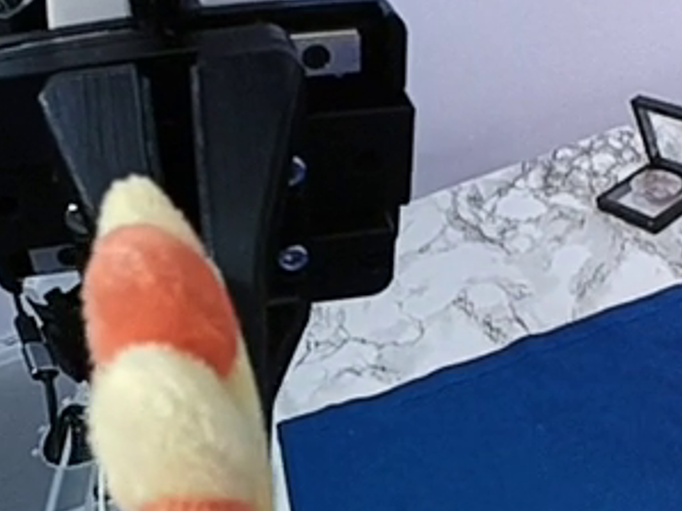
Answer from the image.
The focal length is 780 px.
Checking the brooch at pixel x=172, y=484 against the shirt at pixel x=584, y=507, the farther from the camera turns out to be the shirt.
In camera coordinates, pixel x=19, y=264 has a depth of 17 centimetres.
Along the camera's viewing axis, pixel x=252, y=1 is 17 centimetres out.
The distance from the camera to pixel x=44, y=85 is 14 centimetres.
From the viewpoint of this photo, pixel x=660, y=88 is 77 centimetres away.
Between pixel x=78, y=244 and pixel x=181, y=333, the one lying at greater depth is pixel x=78, y=244.
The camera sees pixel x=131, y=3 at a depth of 15 centimetres.
